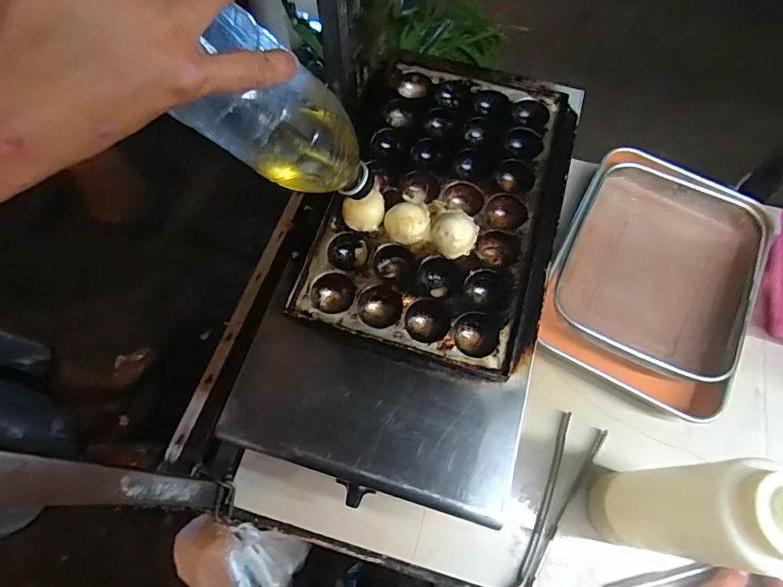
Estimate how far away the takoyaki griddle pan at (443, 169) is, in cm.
47.5
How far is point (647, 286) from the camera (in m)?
0.620
